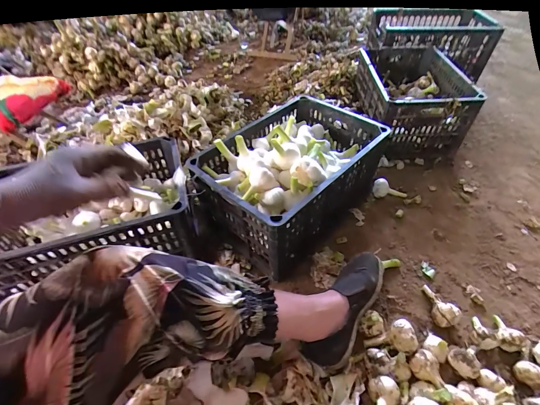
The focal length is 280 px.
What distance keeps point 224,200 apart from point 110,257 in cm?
29.0

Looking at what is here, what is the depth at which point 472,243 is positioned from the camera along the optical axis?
0.733 metres

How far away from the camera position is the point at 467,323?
600 mm

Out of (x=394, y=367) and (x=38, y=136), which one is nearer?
(x=394, y=367)

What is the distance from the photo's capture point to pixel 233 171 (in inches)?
26.05

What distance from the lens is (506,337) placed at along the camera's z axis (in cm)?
54.4

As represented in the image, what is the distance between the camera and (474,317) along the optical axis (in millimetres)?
602

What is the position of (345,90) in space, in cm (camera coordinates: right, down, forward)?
(30.0, -44.5, 111.3)

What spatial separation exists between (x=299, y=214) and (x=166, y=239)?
0.287 m

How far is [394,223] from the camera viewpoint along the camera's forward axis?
0.788 metres

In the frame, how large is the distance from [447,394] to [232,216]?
1.658 feet

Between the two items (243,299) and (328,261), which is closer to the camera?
(243,299)

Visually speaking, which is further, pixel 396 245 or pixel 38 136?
pixel 38 136

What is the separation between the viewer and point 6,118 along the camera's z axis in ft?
2.627

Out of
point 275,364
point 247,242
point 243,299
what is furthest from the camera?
point 247,242

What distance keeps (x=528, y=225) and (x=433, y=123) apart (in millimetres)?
381

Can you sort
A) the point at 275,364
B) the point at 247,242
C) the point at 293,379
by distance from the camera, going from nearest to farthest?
the point at 293,379, the point at 275,364, the point at 247,242

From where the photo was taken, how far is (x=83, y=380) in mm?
330

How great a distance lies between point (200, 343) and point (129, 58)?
121.0 centimetres

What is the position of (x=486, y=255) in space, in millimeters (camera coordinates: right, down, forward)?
(548, 134, 708)

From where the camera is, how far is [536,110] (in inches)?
48.19

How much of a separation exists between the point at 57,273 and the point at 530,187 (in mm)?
1183

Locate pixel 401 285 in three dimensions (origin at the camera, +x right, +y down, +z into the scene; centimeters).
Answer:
(31.3, 19.9, 66.5)
